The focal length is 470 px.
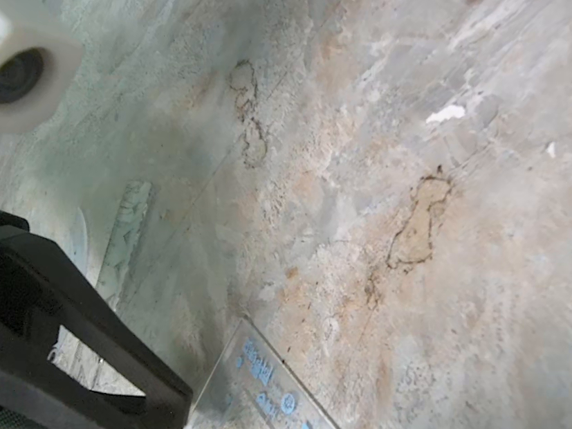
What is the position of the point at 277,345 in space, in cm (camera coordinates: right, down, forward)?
(-0.2, 3.8, 14.1)

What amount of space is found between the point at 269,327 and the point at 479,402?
69 mm

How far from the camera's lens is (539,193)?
0.099 metres

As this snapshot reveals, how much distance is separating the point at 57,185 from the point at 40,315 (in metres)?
0.204

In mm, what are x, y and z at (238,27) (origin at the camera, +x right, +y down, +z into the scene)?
(-19, -73, 212)

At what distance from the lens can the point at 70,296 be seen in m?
0.160

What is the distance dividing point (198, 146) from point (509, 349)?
0.493 ft

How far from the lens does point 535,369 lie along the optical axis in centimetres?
8.9

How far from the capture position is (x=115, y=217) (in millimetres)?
256

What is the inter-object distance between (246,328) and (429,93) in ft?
0.286

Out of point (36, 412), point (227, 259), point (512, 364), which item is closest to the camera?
point (512, 364)

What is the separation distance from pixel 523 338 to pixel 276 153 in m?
0.101

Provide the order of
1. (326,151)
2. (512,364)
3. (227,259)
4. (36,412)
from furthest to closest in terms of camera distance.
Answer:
(227,259) → (326,151) → (36,412) → (512,364)

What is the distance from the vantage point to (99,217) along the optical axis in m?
0.272

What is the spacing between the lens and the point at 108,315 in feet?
0.537

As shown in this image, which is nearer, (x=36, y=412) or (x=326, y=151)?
(x=36, y=412)

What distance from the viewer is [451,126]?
0.393 ft

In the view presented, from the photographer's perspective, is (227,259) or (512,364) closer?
(512,364)

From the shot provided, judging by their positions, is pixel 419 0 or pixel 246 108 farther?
pixel 246 108

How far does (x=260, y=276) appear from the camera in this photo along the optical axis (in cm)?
15.6

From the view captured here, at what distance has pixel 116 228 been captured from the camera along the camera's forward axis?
24.9cm

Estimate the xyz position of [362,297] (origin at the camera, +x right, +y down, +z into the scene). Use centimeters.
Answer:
(2.1, 2.1, 12.4)

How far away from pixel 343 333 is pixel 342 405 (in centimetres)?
1.8
